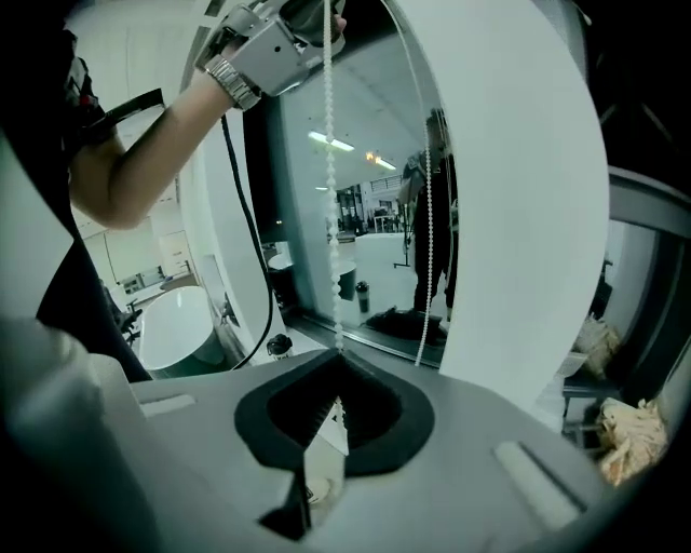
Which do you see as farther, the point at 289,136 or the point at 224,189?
the point at 289,136

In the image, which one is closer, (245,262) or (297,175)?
(245,262)

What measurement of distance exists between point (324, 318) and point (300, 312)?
200 millimetres

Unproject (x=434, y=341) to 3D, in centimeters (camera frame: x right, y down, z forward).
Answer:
(35.5, 28.0, 56.7)

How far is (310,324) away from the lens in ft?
2.868

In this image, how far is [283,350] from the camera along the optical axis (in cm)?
51.3

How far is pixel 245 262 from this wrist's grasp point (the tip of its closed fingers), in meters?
0.687

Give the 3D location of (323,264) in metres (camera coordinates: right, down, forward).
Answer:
(-0.134, -0.045, 0.997)

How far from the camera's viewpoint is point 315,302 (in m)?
1.002

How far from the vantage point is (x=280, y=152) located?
0.774m

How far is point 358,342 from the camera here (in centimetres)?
65.2

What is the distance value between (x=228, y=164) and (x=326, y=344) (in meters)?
0.901

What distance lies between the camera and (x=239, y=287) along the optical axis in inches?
24.88

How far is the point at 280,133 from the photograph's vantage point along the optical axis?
0.721 meters

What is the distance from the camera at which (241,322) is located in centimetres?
71.6

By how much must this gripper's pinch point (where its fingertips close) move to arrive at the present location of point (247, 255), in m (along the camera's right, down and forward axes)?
(-0.415, -0.122, 0.536)

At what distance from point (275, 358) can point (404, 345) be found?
0.488m

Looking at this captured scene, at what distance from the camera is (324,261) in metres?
0.999

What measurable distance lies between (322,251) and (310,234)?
0.414 feet

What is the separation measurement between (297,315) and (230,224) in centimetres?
64.6

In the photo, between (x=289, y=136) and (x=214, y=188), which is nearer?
(x=214, y=188)

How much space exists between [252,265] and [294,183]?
484mm

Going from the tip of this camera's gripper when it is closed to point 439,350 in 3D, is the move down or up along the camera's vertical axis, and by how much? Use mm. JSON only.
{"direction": "down", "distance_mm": 241}

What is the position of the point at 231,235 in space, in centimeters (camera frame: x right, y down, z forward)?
(-47.0, -14.6, 58.6)
